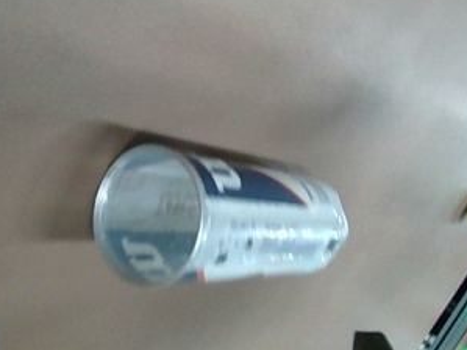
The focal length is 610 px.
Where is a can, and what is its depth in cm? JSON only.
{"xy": [255, 221], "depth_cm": 36.0}
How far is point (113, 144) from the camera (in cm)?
34.3
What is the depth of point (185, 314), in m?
0.503
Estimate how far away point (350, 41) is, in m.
0.477
